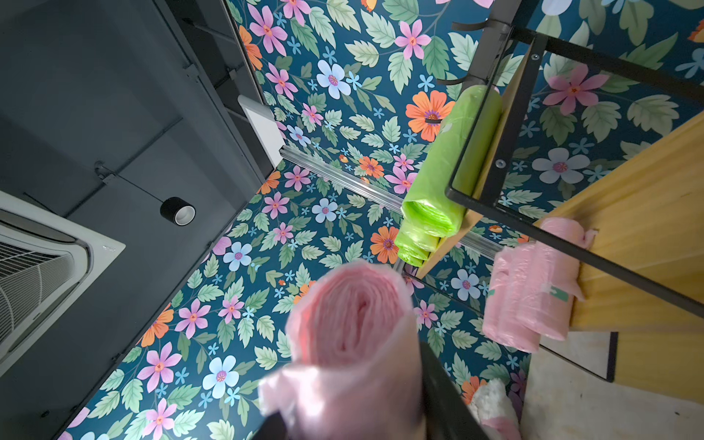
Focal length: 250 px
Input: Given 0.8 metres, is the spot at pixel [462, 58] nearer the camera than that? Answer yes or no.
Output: yes
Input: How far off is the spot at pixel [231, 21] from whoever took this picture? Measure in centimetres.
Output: 56.9 centimetres
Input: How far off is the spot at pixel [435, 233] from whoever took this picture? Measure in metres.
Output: 0.252 metres
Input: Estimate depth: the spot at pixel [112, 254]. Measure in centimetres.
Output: 124.7 centimetres
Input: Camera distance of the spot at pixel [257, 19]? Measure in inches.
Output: 21.0 inches
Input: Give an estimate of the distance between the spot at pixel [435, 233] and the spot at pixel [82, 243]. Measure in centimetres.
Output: 157.7 centimetres
